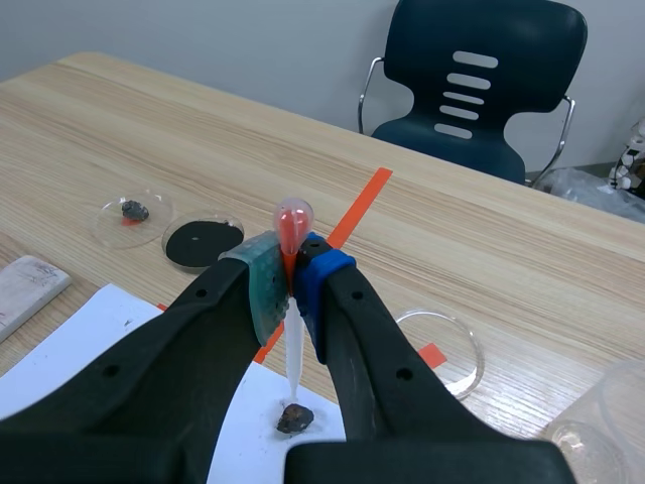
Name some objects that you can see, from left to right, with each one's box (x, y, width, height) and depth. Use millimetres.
white paper sheet: [0, 284, 345, 200], 304 mm
clear petri dish: [92, 190, 81, 59], 455 mm
dark rock: [122, 200, 27, 22], 452 mm
petri dish with black liquid: [162, 211, 82, 62], 445 mm
orange tape strip: [254, 167, 138, 196], 469 mm
dark rock: [277, 403, 37, 31], 305 mm
dark blue chair: [359, 0, 228, 184], 961 mm
clear petri dish: [396, 309, 89, 90], 371 mm
orange tape strip: [418, 343, 29, 26], 366 mm
clear plastic bag: [535, 168, 110, 55], 1466 mm
clear plastic cup: [546, 361, 99, 123], 320 mm

